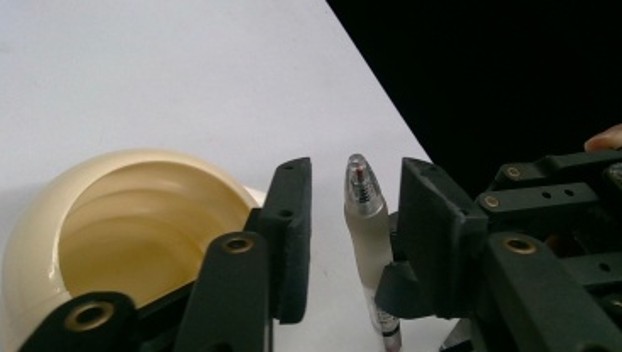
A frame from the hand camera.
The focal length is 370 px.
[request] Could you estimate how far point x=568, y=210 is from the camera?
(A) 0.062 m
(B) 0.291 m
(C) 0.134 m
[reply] (C) 0.134 m
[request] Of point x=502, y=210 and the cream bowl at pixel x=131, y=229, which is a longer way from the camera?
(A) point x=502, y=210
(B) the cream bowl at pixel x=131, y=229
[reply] (B) the cream bowl at pixel x=131, y=229
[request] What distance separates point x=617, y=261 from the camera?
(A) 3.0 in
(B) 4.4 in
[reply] (B) 4.4 in
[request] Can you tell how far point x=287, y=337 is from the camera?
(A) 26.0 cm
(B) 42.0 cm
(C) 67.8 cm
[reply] (A) 26.0 cm
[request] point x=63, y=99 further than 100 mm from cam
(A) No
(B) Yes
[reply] (B) Yes
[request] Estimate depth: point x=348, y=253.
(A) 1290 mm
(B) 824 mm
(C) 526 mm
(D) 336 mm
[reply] (D) 336 mm
